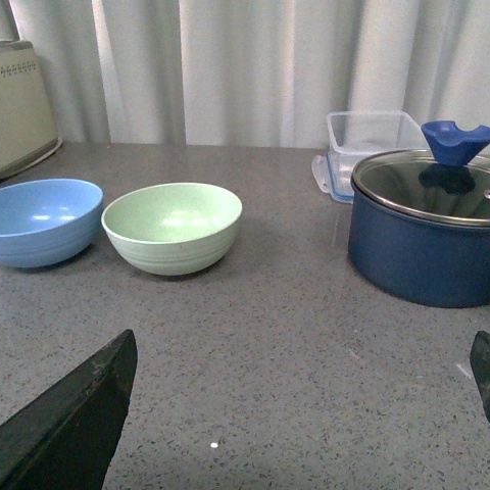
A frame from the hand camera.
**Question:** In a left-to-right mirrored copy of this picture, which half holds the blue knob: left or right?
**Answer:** Left

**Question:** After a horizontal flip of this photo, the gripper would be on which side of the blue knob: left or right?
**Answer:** Right

